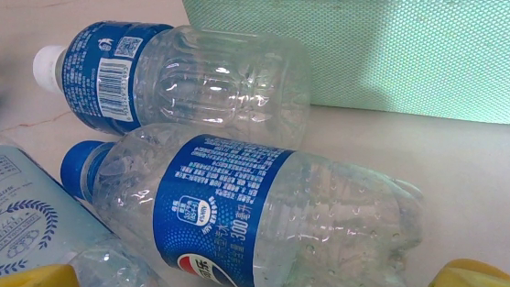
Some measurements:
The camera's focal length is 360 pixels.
(1) If the blue cap at pixel 81,164 were pushed directly away from the centre of the photo, which way would it move in the image, right or left?
1. left 2. right
Solution: 1
(2) From the camera's view, if the gripper moved a little rightward, would the space between it and the blue cap at pixel 81,164 get smaller or larger?
1. smaller 2. larger
Solution: 2
